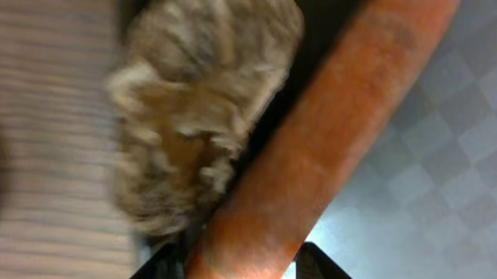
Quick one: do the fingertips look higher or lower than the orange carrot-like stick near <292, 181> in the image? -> The fingertips are lower in the image.
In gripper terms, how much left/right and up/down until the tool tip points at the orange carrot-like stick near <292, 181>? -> That's 1.5cm right and 3.0cm up.
